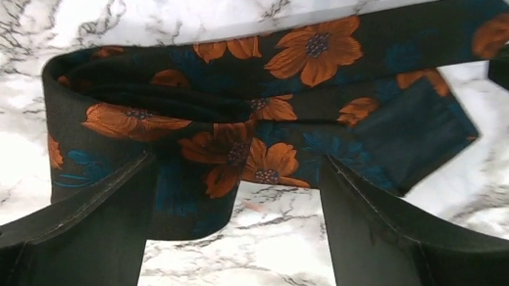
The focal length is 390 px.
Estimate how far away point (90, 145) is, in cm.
15.1
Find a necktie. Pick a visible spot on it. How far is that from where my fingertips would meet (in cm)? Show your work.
Where the fingertips would meet: pixel (235, 164), depth: about 14.9 cm
Necktie: pixel (252, 109), depth: about 19.1 cm
Ahead = object depth - fingertip depth = 19.1 - 14.9 = 4.2 cm
Right of the fingertips: about 0.7 cm
Down from the fingertips: about -2.2 cm
Straight-line distance = sqrt(ahead^2 + right^2 + down^2) = sqrt(4.2^2 + 0.7^2 + (-2.2)^2) = 4.8 cm
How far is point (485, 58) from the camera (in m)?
0.19
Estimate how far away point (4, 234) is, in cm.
7.7
